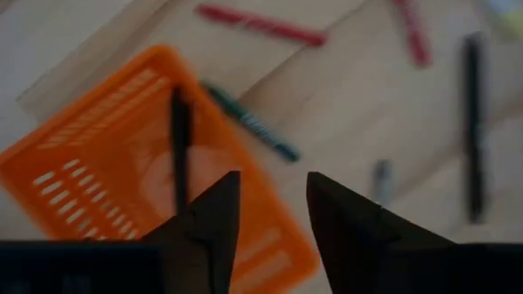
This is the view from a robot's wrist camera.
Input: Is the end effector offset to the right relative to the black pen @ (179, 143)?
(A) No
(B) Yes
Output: B
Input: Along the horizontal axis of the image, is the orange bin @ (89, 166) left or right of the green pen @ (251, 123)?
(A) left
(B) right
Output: A
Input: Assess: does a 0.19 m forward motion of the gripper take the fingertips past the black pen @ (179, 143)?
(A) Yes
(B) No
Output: A
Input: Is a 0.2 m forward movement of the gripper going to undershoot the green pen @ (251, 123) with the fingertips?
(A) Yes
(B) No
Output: B
